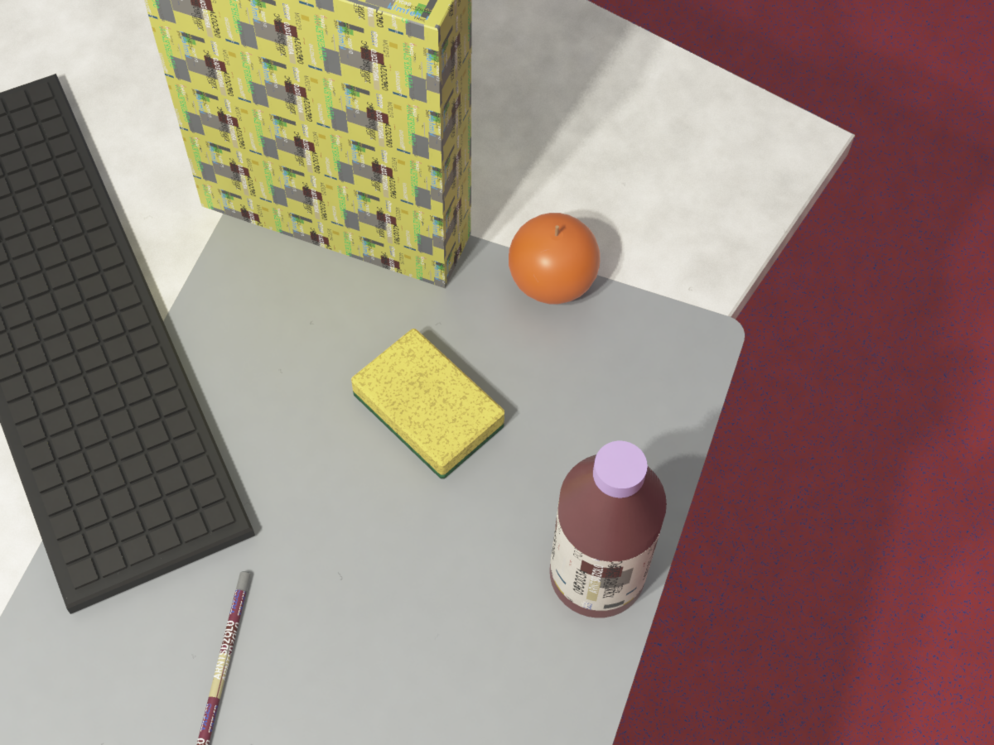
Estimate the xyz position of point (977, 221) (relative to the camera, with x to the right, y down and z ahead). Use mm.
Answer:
(713, -225, 2160)

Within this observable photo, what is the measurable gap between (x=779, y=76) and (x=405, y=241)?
138.9 centimetres

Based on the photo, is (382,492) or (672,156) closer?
(382,492)

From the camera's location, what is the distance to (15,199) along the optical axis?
1.10 metres

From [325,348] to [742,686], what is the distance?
96.4 cm

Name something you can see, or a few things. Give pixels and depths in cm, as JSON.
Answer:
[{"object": "bottle", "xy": [606, 531], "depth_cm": 85.2}, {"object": "keyboard", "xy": [94, 374], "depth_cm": 102.6}]

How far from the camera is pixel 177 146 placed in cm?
114.4

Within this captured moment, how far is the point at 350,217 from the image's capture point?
41.26 inches

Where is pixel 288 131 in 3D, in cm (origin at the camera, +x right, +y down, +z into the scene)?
(-14.1, -16.3, 98.3)

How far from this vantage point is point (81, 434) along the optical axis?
1004mm

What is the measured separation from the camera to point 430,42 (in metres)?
0.85

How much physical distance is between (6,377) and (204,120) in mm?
229

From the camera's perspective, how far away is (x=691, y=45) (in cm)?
231.2

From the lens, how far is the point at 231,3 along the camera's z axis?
887mm

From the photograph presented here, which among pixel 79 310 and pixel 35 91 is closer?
pixel 79 310

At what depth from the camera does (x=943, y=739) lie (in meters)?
1.79

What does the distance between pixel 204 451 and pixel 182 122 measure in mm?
233

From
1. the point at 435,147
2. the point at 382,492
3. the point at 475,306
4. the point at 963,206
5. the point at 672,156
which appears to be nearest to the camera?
the point at 435,147
